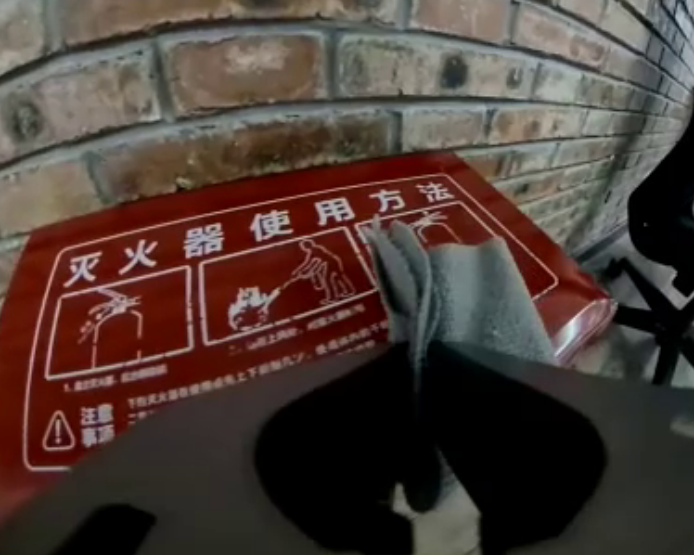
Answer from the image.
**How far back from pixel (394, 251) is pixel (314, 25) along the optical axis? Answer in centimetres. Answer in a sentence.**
Taking pixel (394, 251) as the reference, pixel (314, 25) is farther away by 3.8 centimetres.

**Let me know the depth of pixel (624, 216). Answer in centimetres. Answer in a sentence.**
Pixel (624, 216) lies at roughly 78.5 centimetres from the camera.

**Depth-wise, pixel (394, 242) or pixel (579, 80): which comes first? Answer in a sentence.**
Depth-wise, of pixel (394, 242) and pixel (579, 80), the nearer is pixel (394, 242).

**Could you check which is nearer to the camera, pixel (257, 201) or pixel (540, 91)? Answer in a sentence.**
Of pixel (540, 91) and pixel (257, 201), the one nearer the lens is pixel (257, 201).

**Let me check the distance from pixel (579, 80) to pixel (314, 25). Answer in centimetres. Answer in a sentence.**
The straight-line distance between pixel (579, 80) and pixel (314, 25) is 37.6 centimetres.

